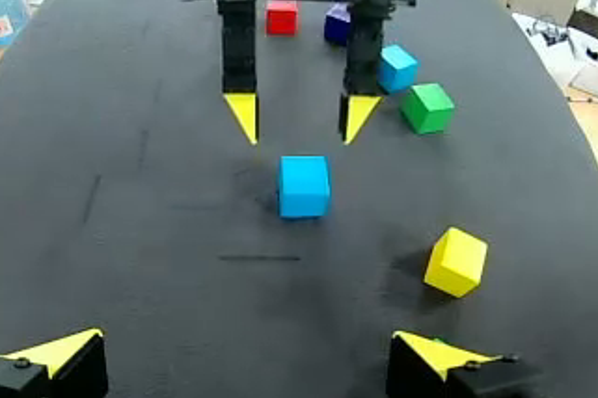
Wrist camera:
Q: If a robot used the green cube at pixel (427, 106)'s position as its estimate of where the blue cube at pixel (304, 185) is, which way would that estimate be off in the image, right or left?
A: Right
Q: In the camera image, is it false that the green cube at pixel (427, 106) isn't on the blue cube at pixel (304, 185)'s left?
A: No
